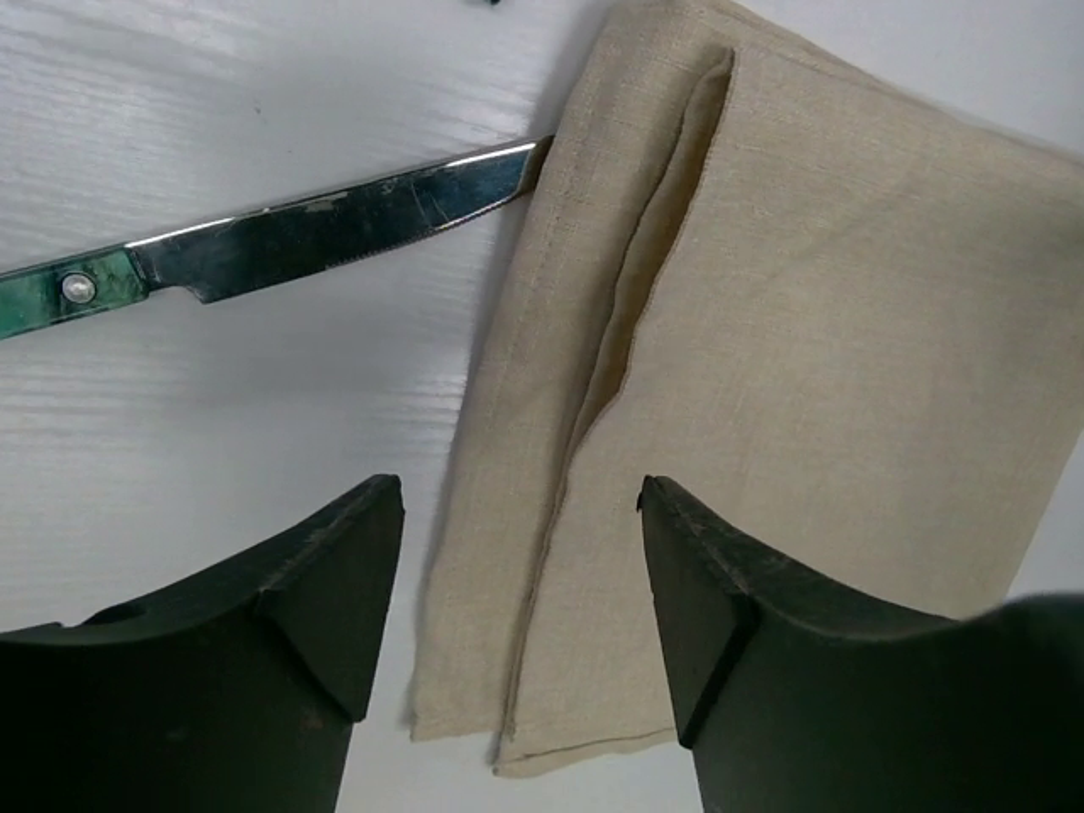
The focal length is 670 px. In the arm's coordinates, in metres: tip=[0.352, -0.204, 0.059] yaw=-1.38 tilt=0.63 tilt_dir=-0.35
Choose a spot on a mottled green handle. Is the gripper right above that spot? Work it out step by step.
Mottled green handle: at (36, 304)
Spot straight below the gripper: (467, 416)
Offset right in the picture ≈ -0.095 m
Offset up in the picture ≈ 0.042 m
Picture right, in the arm's axes = (cos(yaw), sin(yaw)) = (cos(-1.38), sin(-1.38)) = (0.190, -0.982)
Picture up, in the arm's axes = (-sin(yaw), cos(yaw)) = (0.982, 0.190)
Move = offset right * picture right + offset up * picture up = -0.095 * (0.190, -0.982) + 0.042 * (0.982, 0.190) = (0.023, 0.101) m
New position = tip + move = (0.352, -0.204) + (0.023, 0.101) = (0.375, -0.103) m
Length of the move = sqrt(0.023^2 + 0.101^2) = 0.104 m
Lined up (within 0.02 m)? 0.104 >= 0.02, so no
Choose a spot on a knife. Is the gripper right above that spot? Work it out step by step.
Knife: at (224, 258)
Spot straight below the gripper: (467, 416)
Offset right in the picture ≈ -0.057 m
Offset up in the picture ≈ 0.049 m
Picture right, in the arm's axes = (cos(yaw), sin(yaw)) = (cos(-1.38), sin(-1.38)) = (0.190, -0.982)
Picture up, in the arm's axes = (-sin(yaw), cos(yaw)) = (0.982, 0.190)
Move = offset right * picture right + offset up * picture up = -0.057 * (0.190, -0.982) + 0.049 * (0.982, 0.190) = (0.037, 0.065) m
New position = tip + move = (0.352, -0.204) + (0.037, 0.065) = (0.389, -0.139) m
Length of the move = sqrt(0.037^2 + 0.065^2) = 0.075 m
Lined up (within 0.02 m)? 0.075 >= 0.02, so no
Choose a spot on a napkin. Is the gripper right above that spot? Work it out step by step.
Napkin: at (791, 295)
Spot straight below the gripper: (467, 416)
Offset right in the picture ≈ 0.106 m
Offset up in the picture ≈ 0.028 m
Picture right, in the arm's axes = (cos(yaw), sin(yaw)) = (cos(-1.38), sin(-1.38)) = (0.190, -0.982)
Picture up, in the arm's axes = (-sin(yaw), cos(yaw)) = (0.982, 0.190)
Move = offset right * picture right + offset up * picture up = 0.106 * (0.190, -0.982) + 0.028 * (0.982, 0.190) = (0.048, -0.099) m
New position = tip + move = (0.352, -0.204) + (0.048, -0.099) = (0.400, -0.303) m
Length of the move = sqrt(0.048^2 + (-0.099)^2) = 0.110 m
Lined up (within 0.02 m)? 0.110 >= 0.02, so no
